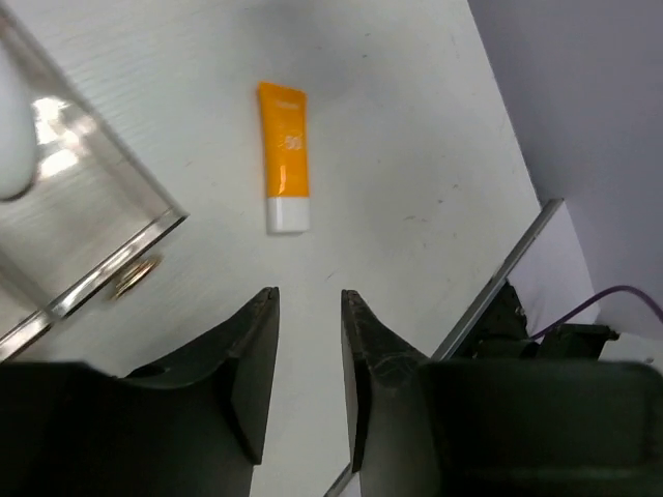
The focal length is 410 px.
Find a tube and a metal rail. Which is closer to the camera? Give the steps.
Tube: pixel (283, 171), depth ~ 31.3 cm
Metal rail: pixel (497, 284), depth ~ 50.3 cm
Compare the depths: 31.3 < 50.3
Closer to the camera: tube
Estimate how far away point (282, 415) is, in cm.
33.5
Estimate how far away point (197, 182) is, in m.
0.293
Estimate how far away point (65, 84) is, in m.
0.245
